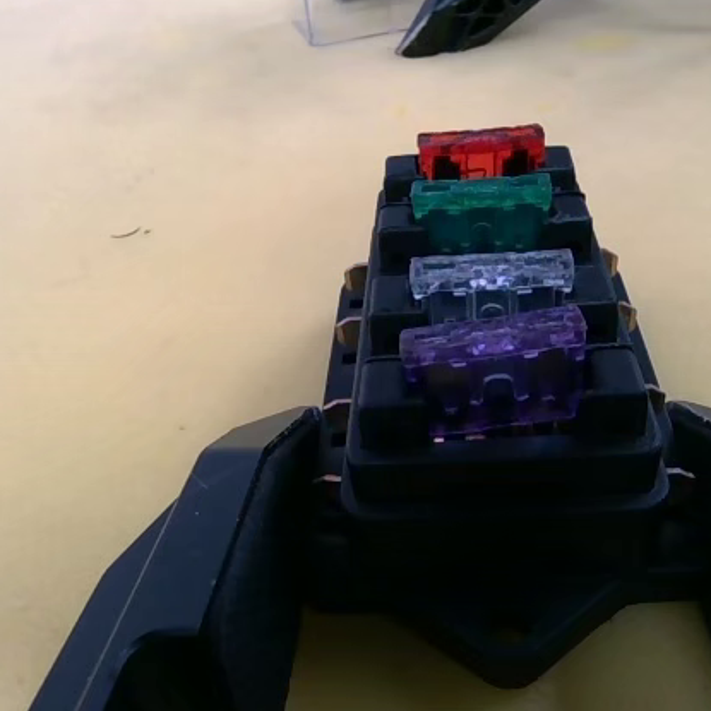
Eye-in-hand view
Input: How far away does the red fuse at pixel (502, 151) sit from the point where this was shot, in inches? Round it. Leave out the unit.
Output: 5
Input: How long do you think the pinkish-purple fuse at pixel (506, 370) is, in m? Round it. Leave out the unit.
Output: 0.02
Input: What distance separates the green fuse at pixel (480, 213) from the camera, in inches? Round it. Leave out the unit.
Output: 4
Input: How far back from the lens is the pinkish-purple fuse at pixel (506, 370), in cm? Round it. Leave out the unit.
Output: 8
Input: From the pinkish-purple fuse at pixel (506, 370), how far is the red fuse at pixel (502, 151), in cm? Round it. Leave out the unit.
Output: 6
